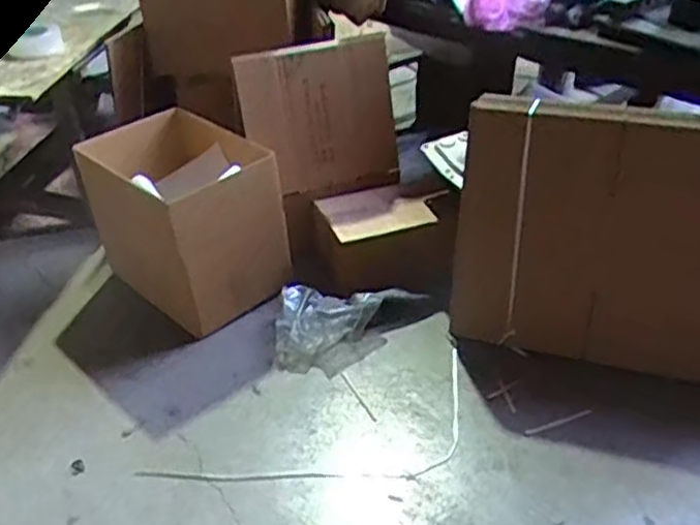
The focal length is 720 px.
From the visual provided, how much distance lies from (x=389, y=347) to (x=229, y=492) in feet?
1.309

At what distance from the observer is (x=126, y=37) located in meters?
1.824

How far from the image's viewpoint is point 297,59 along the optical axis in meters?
1.602

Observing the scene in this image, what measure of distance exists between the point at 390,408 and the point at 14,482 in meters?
0.632

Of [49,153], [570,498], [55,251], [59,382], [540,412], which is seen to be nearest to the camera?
[570,498]

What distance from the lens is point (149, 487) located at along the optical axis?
1165 millimetres

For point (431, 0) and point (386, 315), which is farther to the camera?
point (431, 0)

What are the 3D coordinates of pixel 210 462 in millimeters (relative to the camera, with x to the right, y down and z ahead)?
(-233, 334, 1205)

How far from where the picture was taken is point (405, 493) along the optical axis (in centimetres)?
111.1

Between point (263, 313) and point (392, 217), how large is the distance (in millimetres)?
327

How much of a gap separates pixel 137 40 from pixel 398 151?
0.748 m

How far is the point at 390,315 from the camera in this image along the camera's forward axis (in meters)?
1.385

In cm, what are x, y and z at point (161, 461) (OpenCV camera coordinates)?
(-31.5, 33.3, 120.7)

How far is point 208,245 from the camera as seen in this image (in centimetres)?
141.5

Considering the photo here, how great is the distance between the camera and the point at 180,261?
1.385 m

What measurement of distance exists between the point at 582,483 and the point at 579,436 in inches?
2.98

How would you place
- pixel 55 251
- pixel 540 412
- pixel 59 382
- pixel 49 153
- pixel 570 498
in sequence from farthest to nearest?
1. pixel 49 153
2. pixel 55 251
3. pixel 59 382
4. pixel 540 412
5. pixel 570 498

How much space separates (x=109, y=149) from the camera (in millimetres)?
1512

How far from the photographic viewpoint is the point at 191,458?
1210mm

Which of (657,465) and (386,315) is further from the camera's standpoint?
(386,315)

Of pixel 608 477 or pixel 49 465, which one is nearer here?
pixel 608 477

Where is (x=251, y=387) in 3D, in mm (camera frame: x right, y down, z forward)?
(-182, 231, 1338)

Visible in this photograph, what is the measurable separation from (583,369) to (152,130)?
39.41 inches
